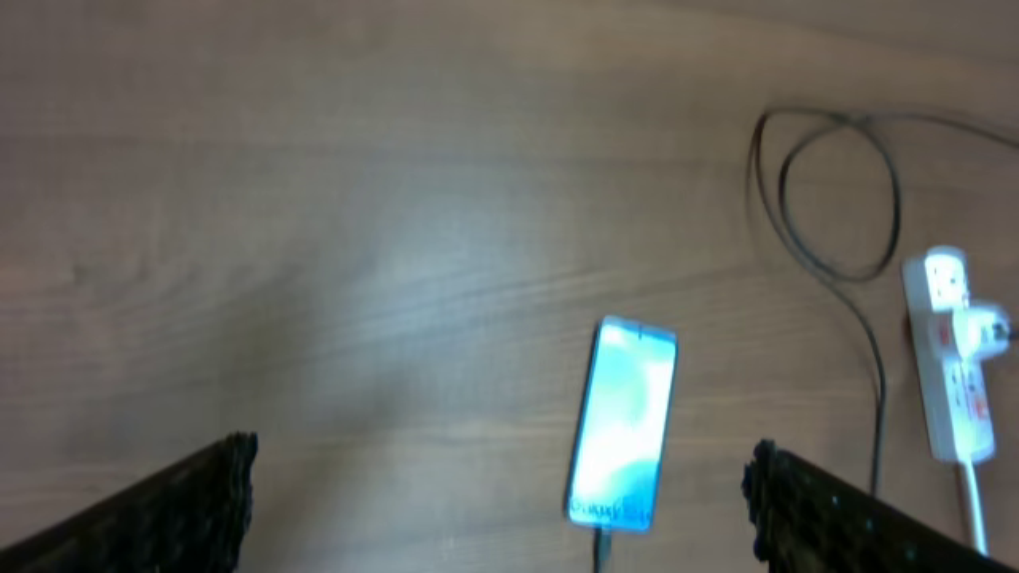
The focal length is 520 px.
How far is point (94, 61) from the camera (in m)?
0.34
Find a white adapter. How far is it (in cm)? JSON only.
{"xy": [960, 327], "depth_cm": 48.6}
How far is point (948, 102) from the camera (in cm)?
59.7
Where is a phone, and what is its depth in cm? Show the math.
Position in the image: (634, 357)
Edges: (606, 527), (638, 323)
Size in pixels = sqrt((638 - 606)^2 + (527 - 323)^2) = 206 px
Actual size ≈ 16.4 cm
Depth = focal length * actual size / size in pixels = 520 * 16.4 / 206 = 41.4 cm
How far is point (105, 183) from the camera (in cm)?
33.5
